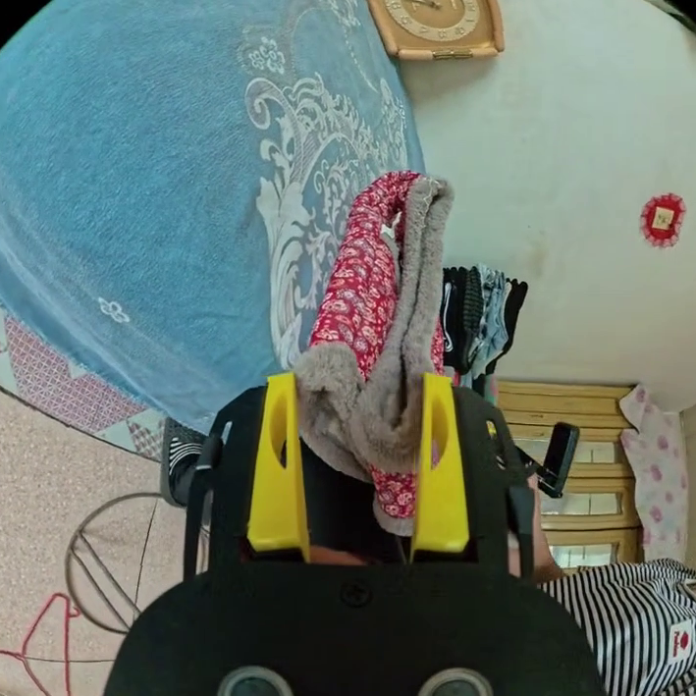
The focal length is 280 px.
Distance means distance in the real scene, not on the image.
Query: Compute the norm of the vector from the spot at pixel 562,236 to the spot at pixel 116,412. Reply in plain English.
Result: It's about 181.4 centimetres.
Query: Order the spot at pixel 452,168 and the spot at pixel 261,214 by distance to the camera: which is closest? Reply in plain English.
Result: Going with the spot at pixel 261,214.
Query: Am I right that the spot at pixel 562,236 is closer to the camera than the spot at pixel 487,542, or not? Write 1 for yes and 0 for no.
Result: 0
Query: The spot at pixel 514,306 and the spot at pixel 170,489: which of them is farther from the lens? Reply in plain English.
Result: The spot at pixel 514,306 is the farther one.
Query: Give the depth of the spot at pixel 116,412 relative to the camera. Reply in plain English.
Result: 55.3 centimetres.
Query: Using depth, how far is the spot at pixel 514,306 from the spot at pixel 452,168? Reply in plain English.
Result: Roughly 67.1 centimetres in a straight line.
